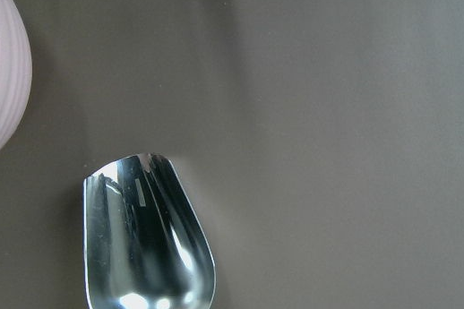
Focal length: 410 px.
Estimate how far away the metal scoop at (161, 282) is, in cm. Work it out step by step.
True size ~ 9.6 cm
Edges: (86, 282), (214, 282)
Size in pixels = 214 - 86 = 128 px
Depth = focal length * true size / size in pixels = 410 * 9.6 / 128 = 30.8 cm
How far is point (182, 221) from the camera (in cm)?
31.8
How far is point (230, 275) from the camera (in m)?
0.347
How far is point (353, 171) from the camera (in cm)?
34.2
